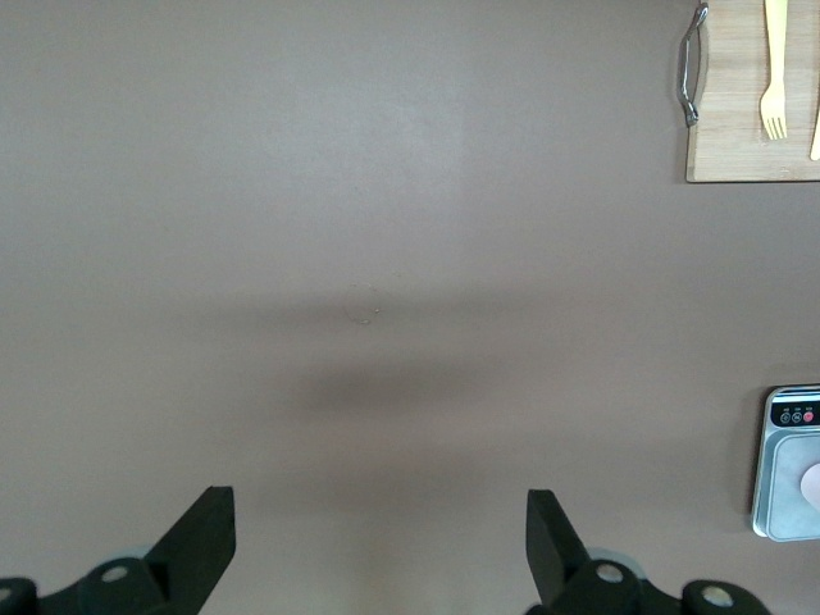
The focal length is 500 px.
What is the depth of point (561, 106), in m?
0.523
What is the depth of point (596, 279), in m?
0.566
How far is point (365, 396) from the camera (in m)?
0.577
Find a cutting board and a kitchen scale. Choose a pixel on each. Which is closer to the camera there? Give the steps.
Cutting board: pixel (755, 103), depth ≈ 53.0 cm
Kitchen scale: pixel (792, 467), depth ≈ 59.9 cm
Compare the depths: 53.0 < 59.9
Closer: cutting board
